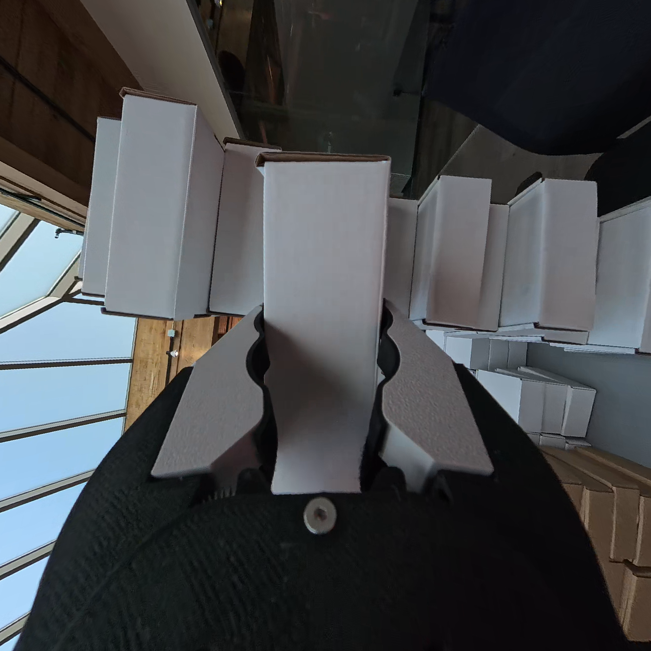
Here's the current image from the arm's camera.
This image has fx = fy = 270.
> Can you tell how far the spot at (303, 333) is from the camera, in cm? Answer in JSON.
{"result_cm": 11.7}
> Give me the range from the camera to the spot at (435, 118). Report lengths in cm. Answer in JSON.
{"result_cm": 379.6}
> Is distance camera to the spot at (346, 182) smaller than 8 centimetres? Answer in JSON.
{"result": false}
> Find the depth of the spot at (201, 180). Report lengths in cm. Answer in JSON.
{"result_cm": 21.3}
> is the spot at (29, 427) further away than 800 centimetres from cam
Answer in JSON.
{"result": false}
